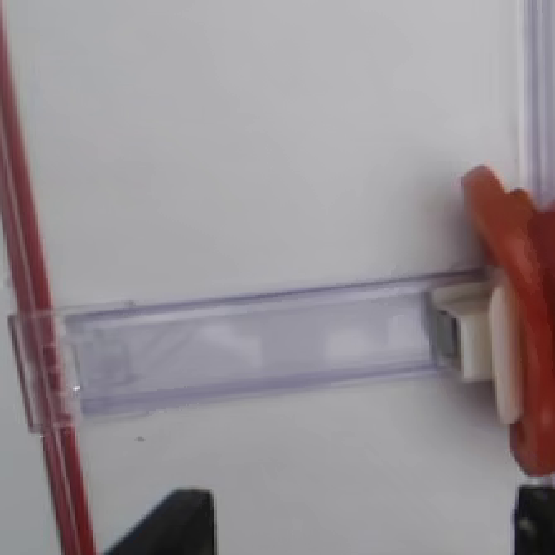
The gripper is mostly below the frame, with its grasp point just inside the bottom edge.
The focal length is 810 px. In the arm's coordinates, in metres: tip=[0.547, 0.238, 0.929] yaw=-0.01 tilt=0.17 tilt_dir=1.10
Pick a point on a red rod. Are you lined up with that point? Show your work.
Red rod: at (17, 186)
Spot straight below the gripper: (323, 341)
Gap right in the picture ~ -0.094 m
Gap up in the picture ~ 0.051 m
Picture right, in the arm's axes = (cos(yaw), sin(yaw)) = (cos(-0.01), sin(-0.01)) = (1.000, -0.010)
Picture up, in the arm's axes = (-sin(yaw), cos(yaw)) = (0.010, 1.000)
Move = gap right * picture right + gap up * picture up = -0.094 * (1.000, -0.010) + 0.051 * (0.010, 1.000) = (-0.093, 0.052) m
New position = tip + move = (0.547, 0.238) + (-0.093, 0.052) = (0.454, 0.290) m
Distance to move = sqrt((-0.093)**2 + 0.052**2) = 0.107 m
Lined up (within 0.02 m)? 0.107 >= 0.02, so no
